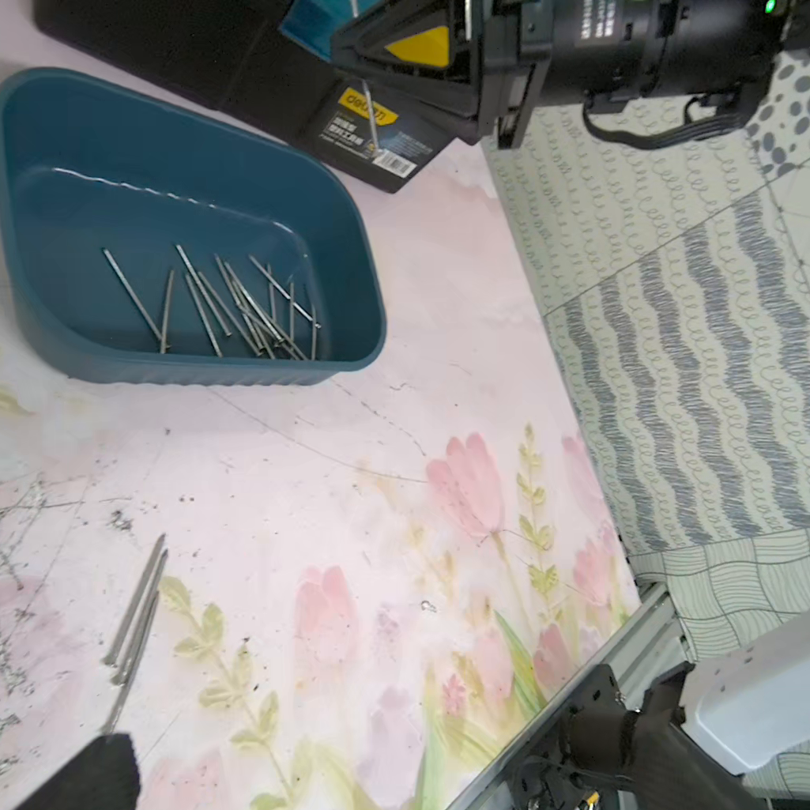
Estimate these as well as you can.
Please report the distance between the fingertips and the thin grey metal nail at pixel (145,581). [centimetres] Round it.
27

